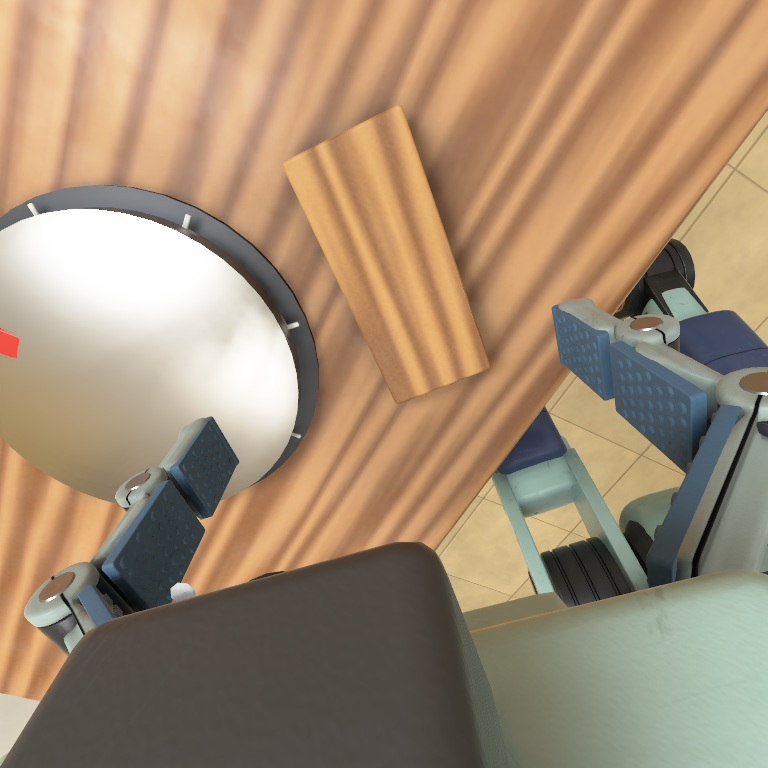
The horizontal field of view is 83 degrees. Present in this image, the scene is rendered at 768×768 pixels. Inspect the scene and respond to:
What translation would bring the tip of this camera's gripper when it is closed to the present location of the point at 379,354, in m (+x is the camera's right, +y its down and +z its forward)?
(-0.003, -0.019, 0.068)

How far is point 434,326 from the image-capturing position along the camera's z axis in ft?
0.768

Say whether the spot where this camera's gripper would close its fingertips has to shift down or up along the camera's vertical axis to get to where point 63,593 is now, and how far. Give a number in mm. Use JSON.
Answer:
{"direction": "down", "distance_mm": 48}

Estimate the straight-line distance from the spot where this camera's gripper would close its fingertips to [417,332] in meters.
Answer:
0.072

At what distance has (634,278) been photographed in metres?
0.256

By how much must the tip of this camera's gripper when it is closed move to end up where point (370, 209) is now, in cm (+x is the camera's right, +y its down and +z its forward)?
(-0.6, -8.6, 3.4)

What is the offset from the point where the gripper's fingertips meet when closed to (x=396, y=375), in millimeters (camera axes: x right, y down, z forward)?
(7, -7, 74)

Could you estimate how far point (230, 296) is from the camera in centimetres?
22.5

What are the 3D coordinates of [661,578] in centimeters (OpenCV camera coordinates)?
(4.3, 3.0, 6.6)

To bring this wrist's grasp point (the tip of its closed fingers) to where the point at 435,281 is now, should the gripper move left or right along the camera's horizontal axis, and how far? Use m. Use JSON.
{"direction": "right", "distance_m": 0.027}

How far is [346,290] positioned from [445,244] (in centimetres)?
5.5

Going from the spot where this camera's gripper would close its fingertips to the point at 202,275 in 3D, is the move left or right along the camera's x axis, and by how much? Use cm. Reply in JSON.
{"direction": "left", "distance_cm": 9.3}

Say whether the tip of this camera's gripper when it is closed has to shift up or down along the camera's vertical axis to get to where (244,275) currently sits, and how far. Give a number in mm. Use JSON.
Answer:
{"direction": "up", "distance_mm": 59}

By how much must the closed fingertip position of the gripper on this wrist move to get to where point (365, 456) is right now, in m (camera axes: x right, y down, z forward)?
(-0.013, 0.050, 0.133)

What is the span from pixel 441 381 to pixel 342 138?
13.3cm

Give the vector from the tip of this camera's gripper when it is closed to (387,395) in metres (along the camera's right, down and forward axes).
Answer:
(0.002, 0.006, 0.112)

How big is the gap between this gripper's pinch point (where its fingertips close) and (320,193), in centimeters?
10.1

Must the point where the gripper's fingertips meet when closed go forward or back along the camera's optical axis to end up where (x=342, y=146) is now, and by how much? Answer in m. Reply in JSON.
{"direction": "forward", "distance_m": 0.022}

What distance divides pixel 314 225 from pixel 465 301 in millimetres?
86

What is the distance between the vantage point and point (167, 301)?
22.2 cm
